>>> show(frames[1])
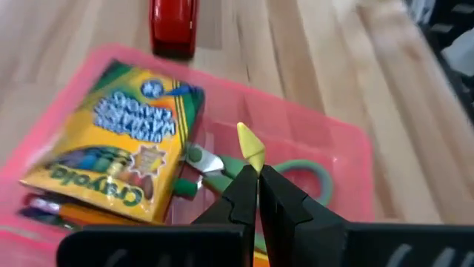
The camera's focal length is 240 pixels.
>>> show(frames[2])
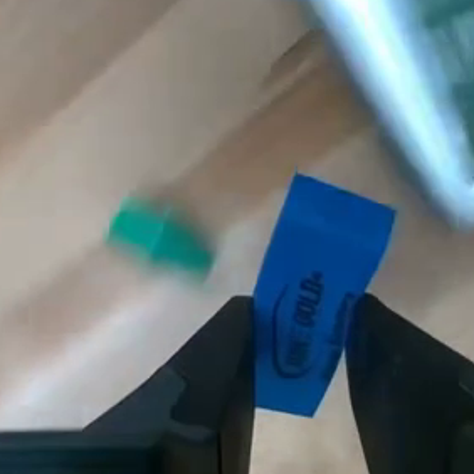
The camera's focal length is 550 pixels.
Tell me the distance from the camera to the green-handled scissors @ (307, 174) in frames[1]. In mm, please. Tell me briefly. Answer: Roughly 201 millimetres from the viewpoint.
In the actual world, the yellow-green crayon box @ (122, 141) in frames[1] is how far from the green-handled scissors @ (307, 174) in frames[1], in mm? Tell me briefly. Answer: Somewhere around 144 millimetres.
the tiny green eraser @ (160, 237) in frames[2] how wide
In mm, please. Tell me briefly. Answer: 14 millimetres wide.
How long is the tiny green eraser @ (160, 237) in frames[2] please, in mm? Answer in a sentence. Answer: I make the tiny green eraser @ (160, 237) in frames[2] about 25 millimetres.
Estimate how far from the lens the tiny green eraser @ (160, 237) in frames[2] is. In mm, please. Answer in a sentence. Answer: That's 124 millimetres.
